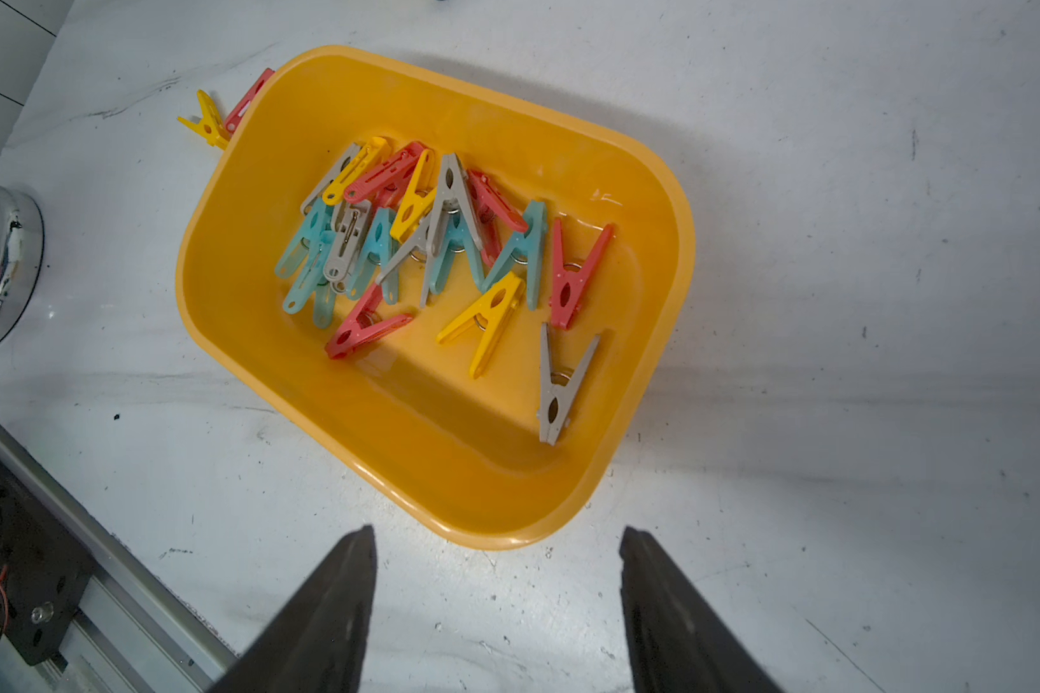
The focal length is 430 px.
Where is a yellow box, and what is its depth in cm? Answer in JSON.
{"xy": [438, 434], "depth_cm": 23.7}
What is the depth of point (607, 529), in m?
0.21
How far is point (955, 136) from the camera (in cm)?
19.5
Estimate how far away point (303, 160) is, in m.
0.28
